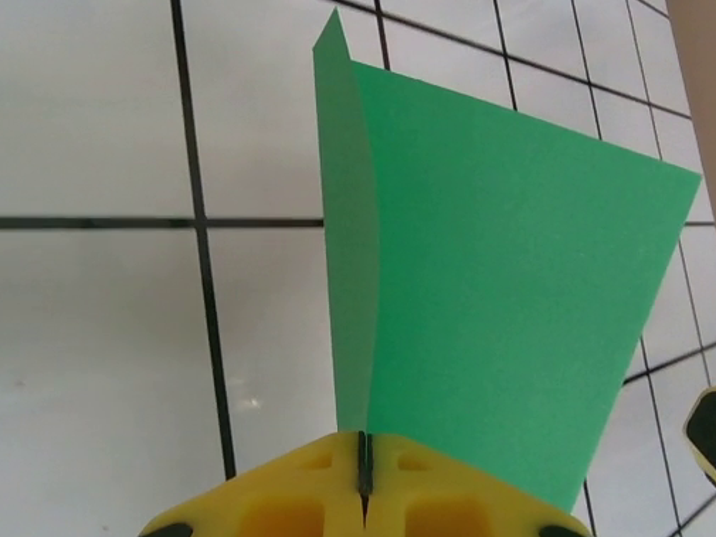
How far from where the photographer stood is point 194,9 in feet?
0.641

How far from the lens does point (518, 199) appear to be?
102 millimetres

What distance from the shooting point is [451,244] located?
0.099m

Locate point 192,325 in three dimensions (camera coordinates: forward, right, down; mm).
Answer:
(176, -52, 18)

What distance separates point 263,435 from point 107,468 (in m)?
0.049

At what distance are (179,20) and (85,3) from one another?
1.19 inches

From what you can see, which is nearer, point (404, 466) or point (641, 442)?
point (404, 466)

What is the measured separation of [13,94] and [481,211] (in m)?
0.135

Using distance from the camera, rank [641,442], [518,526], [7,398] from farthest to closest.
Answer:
[641,442], [7,398], [518,526]

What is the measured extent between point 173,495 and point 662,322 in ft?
1.170

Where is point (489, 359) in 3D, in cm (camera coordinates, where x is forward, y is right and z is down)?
(10.4, 2.4, 1.7)

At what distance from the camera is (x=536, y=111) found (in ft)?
1.097

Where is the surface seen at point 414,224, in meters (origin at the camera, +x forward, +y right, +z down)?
(0.097, 0.010, -0.008)

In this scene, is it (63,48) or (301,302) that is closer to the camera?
(63,48)

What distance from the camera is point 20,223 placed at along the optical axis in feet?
0.492

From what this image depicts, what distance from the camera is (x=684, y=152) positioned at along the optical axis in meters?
0.486

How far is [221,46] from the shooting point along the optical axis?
0.657ft

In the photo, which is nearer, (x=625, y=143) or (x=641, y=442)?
(x=641, y=442)

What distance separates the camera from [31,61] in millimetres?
158

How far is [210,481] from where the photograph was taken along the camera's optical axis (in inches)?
6.76

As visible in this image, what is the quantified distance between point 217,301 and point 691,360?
38.1cm

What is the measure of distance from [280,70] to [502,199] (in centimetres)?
14.2

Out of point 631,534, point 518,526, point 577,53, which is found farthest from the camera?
point 577,53
